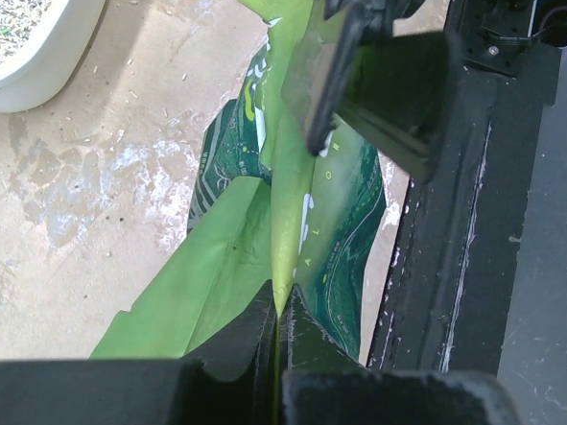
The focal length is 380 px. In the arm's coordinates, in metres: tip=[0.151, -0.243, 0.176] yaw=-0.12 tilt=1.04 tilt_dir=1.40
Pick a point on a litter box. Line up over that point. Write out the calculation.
Litter box: pixel (25, 81)
Going straight down, the gripper lands at: (273, 295)
Offset right in the image ≈ -0.172 m
Offset up in the image ≈ 0.141 m
Image right, in the arm's axes = (cos(yaw), sin(yaw)) = (cos(-0.12), sin(-0.12)) = (0.993, -0.120)
Image up, in the arm's axes = (-sin(yaw), cos(yaw)) = (0.120, 0.993)
Move = offset right × image right + offset up × image up = -0.172 × (0.993, -0.120) + 0.141 × (0.120, 0.993) = (-0.154, 0.161) m
New position = tip + move = (0.151, -0.243) + (-0.154, 0.161) = (-0.003, -0.082) m
Length of the move = √((-0.154)² + 0.161²) = 0.223 m
Already lined up (within 0.02 m)? 0.223 ≥ 0.02, so no
